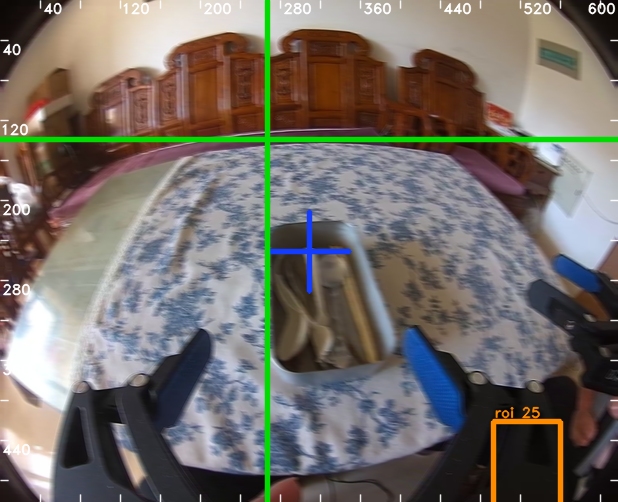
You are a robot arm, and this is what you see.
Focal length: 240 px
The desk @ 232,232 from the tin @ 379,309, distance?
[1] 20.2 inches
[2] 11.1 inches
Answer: [2]
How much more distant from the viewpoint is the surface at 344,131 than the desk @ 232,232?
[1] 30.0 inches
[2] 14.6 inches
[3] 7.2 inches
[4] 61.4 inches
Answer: [1]
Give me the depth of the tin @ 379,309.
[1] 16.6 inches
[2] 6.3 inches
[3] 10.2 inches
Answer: [3]
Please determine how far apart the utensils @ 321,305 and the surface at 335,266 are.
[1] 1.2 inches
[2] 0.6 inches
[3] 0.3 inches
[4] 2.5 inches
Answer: [4]
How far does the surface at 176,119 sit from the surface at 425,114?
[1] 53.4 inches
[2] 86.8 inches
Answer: [1]
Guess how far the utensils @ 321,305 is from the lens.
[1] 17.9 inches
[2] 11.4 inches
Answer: [2]
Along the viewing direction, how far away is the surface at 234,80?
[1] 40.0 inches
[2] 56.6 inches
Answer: [1]
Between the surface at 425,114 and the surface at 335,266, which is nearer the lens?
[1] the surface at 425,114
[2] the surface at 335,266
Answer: [2]
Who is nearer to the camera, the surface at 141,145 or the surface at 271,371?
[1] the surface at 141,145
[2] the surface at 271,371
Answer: [2]
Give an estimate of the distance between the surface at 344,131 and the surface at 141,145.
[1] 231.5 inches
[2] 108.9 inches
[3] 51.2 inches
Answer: [3]
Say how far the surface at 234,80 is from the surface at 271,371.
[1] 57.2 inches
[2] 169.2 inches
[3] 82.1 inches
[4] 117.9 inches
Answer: [1]
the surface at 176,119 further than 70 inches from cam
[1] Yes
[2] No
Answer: [2]
